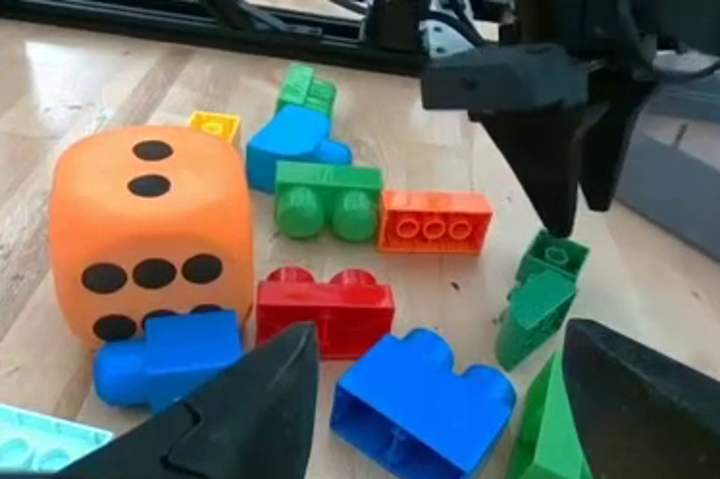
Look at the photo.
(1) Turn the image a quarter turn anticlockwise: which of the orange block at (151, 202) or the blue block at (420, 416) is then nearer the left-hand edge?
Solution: The orange block
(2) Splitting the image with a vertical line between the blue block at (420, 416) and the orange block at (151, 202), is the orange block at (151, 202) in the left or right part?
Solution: Left
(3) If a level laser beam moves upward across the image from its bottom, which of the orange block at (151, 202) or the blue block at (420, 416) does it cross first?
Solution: The blue block
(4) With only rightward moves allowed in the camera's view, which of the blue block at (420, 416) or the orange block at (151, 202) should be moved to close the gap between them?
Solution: The orange block
